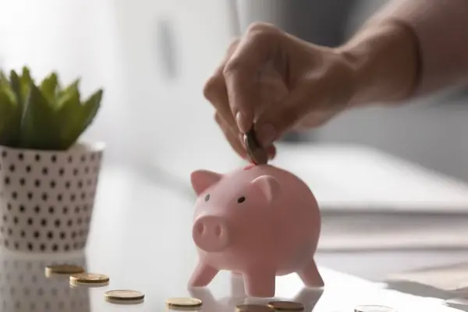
Measure the width of the pink piggy bank at (254, 227) from the image.
A: 12.4 cm
B: 8.1 cm
B
Longest side of the gold coin at (89, 278) — how long?
A: 24.4 cm
B: 2.3 cm
C: 11.1 cm
D: 5.1 cm
B
